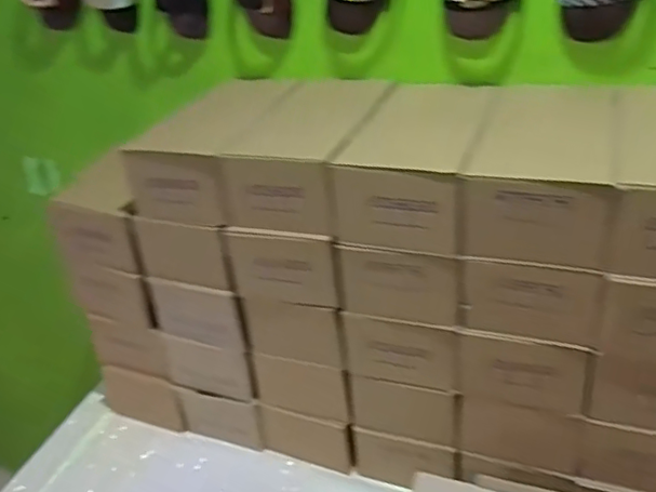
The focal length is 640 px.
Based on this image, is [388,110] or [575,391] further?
[388,110]

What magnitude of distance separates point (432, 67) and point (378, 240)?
294 millimetres

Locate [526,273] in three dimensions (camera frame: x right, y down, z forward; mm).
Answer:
(207, 27, 686)

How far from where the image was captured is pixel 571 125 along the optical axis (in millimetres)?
730

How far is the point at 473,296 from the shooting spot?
2.371 ft

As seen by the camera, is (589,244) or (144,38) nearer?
(589,244)

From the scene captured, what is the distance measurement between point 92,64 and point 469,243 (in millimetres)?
762

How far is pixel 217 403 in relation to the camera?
3.295ft

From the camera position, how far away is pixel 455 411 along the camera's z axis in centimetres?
82.7

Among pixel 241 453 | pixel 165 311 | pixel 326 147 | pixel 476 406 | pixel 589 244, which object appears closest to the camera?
pixel 589 244

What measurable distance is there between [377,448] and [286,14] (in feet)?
2.053

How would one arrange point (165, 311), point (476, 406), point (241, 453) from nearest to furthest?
point (476, 406)
point (165, 311)
point (241, 453)

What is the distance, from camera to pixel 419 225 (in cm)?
70.2

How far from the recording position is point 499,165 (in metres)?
0.654

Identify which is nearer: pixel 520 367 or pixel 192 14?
pixel 520 367

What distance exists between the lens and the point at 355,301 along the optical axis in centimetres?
79.1

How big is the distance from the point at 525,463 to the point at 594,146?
1.331 feet

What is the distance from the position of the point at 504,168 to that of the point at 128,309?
583mm

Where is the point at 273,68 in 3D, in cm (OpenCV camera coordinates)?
(-8.4, -27.5, 97.9)

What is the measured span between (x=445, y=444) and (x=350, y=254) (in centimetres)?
29.7

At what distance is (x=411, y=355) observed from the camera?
0.800 metres

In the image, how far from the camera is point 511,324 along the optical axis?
72.2 centimetres

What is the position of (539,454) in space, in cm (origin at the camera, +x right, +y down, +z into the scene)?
(25.9, 25.5, 81.9)
